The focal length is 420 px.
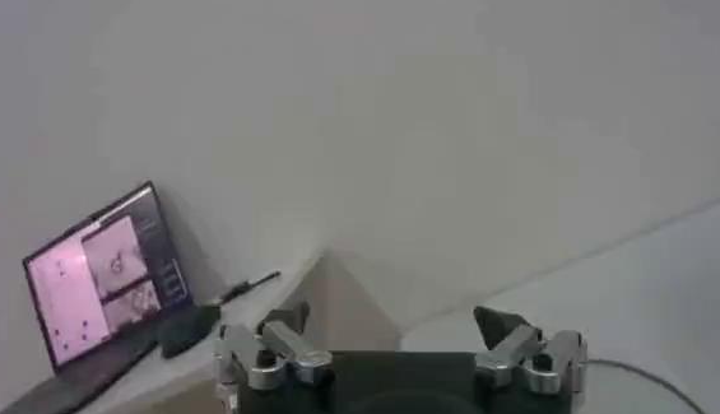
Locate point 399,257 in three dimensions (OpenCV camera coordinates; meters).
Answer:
(0.067, 0.086, 0.707)

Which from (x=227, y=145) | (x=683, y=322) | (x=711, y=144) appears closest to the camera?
(x=683, y=322)

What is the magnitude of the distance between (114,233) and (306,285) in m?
0.372

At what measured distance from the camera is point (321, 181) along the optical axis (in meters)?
0.701

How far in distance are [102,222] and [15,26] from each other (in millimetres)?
369

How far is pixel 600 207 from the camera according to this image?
61.5 cm

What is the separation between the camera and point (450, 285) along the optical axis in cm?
70.1

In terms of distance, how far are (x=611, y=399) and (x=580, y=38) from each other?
1.495 ft

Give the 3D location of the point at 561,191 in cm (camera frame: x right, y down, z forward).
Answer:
(30.3, -2.3, 62.2)

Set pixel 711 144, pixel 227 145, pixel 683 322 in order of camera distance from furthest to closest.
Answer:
pixel 227 145
pixel 711 144
pixel 683 322

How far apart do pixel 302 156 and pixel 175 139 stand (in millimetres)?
234

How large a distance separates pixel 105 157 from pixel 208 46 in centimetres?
29.5

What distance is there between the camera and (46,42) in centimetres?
74.7

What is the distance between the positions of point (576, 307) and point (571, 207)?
0.163 metres

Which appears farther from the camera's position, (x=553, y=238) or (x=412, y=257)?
(x=412, y=257)

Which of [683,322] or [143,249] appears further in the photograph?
[143,249]

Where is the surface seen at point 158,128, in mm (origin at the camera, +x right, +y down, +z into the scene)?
(-351, -138, 741)

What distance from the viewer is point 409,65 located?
2.044ft

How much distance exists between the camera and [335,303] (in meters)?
0.758

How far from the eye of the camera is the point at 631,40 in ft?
1.813

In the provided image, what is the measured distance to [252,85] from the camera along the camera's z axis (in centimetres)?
68.4

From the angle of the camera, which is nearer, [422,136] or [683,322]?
[683,322]

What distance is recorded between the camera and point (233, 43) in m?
0.674
